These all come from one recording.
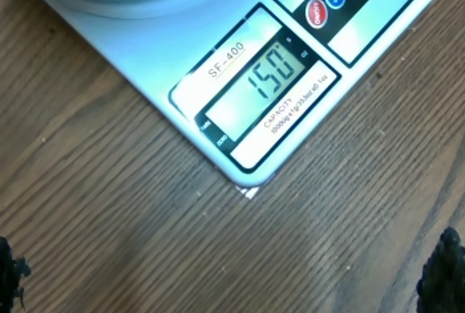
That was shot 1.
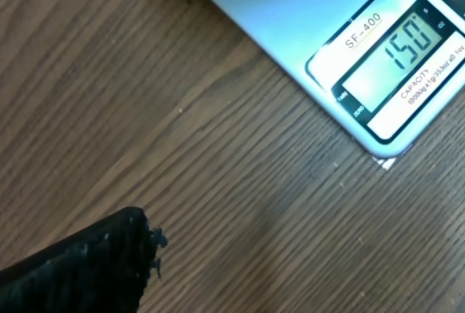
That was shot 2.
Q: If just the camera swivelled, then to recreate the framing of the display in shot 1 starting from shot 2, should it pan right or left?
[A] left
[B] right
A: [B] right
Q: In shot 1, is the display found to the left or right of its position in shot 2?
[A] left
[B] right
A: [A] left
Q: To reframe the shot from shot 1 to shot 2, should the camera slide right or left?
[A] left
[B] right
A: [A] left
